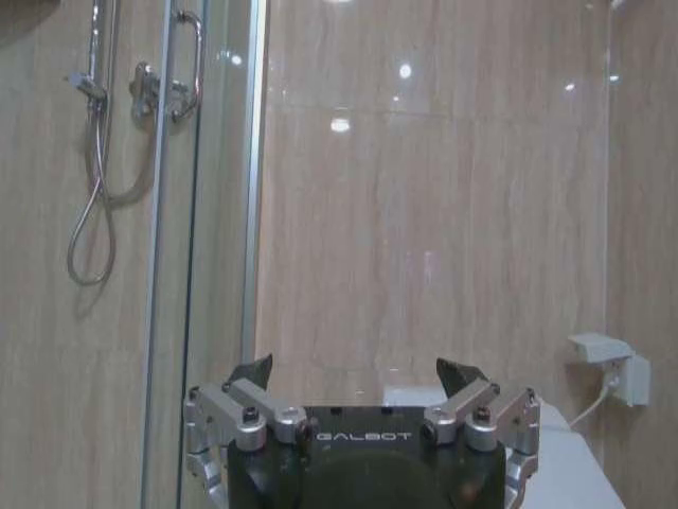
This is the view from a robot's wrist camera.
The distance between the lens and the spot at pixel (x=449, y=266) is 1.02 meters.
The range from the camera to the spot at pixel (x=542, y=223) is 1.03 meters.
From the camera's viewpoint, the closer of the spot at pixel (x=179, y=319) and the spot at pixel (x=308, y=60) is the spot at pixel (x=179, y=319).
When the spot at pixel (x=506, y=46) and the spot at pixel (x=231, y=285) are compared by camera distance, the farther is the spot at pixel (x=506, y=46).
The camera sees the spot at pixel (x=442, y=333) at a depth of 1.00 meters.
